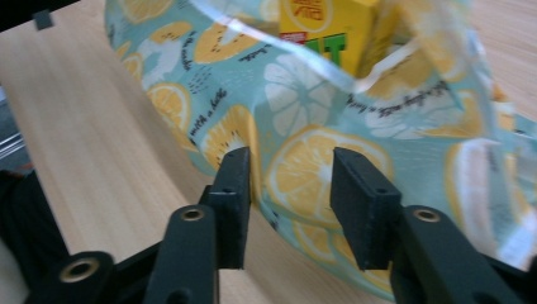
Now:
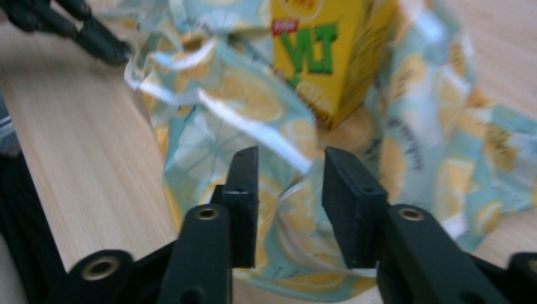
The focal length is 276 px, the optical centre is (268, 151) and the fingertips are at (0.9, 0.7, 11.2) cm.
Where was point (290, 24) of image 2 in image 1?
[299, 38]
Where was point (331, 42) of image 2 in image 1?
[339, 52]
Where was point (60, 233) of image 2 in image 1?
[75, 246]
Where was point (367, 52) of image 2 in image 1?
[373, 60]
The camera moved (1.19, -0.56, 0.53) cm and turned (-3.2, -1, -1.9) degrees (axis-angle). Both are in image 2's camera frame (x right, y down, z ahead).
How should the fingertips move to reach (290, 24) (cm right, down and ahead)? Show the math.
In image 1: (299, 38)
Lens distortion: small
Corrected for the turn = (299, 38) rotated by (3.2, 1, 1.9) degrees = (309, 20)
Disparity in x = 309 − 290 = 19 px
Pixels from centre = 309 − 268 = 41 px
Depth = (focal length × move right − pixels from centre × move ahead) / disparity = (276 × 1.19 − 41 × 0.53) / 19 = (328.44 − 21.73) / 19 = 306.71 / 19 = 16.1 cm
Right of the camera = (x − centre x) × depth / focal length = (290 − 268) × 16.1 / 276 = 1.3 cm
Down from the camera = (y − centre y) × depth / focal length = (24 − 151) × 16.1 / 276 = -7.4 cm
Offset = (right, down, depth) − fingertips = (1.3, -7.4, 16.1) − (0.9, 0.7, 11.2) = (0.4, -8.1, 4.9) cm
Between the fingers? no
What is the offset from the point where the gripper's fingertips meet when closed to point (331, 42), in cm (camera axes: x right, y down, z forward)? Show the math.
In image 1: (339, 52)
Lens distortion: small
Corrected for the turn = (339, 52) rotated by (3.2, 1, 1.9) degrees = (349, 36)
Disparity in x = 349 − 331 = 18 px
Pixels from centre = 349 − 268 = 81 px
Depth = (focal length × move right − pixels from centre × move ahead) / disparity = (276 × 1.19 − 81 × 0.53) / 18 = (328.44 − 42.93) / 18 = 285.51 / 18 = 15.9 cm
Right of the camera = (x − centre x) × depth / focal length = (331 − 268) × 15.9 / 276 = 3.6 cm
Down from the camera = (y − centre y) × depth / focal length = (42 − 151) × 15.9 / 276 = -6.3 cm
Offset = (right, down, depth) − fingertips = (3.6, -6.3, 15.9) − (0.9, 0.7, 11.2) = (2.7, -7.0, 4.7) cm
Between the fingers? no
